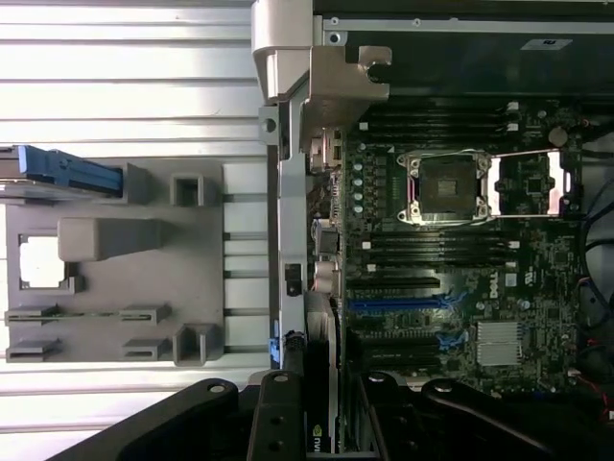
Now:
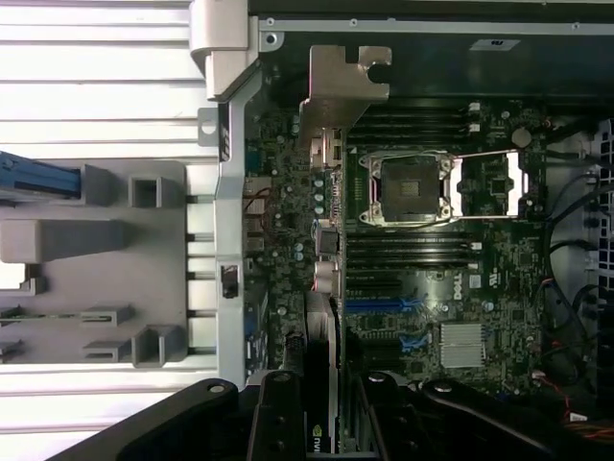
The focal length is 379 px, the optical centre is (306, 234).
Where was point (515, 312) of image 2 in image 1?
[551, 310]
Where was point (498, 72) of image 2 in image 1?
[541, 72]
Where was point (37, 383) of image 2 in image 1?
[75, 381]
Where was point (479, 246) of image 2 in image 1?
[517, 245]
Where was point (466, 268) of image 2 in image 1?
[504, 266]
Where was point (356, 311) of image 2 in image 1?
[393, 310]
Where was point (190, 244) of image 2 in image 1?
[227, 243]
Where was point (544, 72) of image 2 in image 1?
[588, 71]
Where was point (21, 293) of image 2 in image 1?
[60, 292]
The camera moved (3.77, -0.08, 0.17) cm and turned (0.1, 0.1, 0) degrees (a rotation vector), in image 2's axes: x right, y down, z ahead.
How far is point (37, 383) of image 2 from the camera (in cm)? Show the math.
Match in image 1: (75, 381)
Lens distortion: small
Without the rotation = (75, 381) rotated by (-0.1, -0.1, 0) degrees = (74, 382)
Parallax in x = 74 − 37 = 37 px
Pixels from centre = 74 − 306 = -232 px
Depth = (focal length × move right − pixels from centre × move ahead) / parallax = (379 × 3.77 − (-232) × 0.17) / 37 = (1428.83 − (-39.44)) / 37 = 1468.27 / 37 = 39.7 cm
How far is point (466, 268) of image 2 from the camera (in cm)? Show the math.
Match in image 1: (504, 266)
Lens distortion: small
Without the rotation = (504, 266) rotated by (-0.1, -0.1, 0) degrees = (503, 267)
Parallax in x = 503 − 466 = 37 px
Pixels from centre = 503 − 306 = 197 px
Depth = (focal length × move right − pixels from centre × move ahead) / parallax = (379 × 3.77 − 197 × 0.17) / 37 = (1428.83 − 33.49) / 37 = 1395.34 / 37 = 37.7 cm
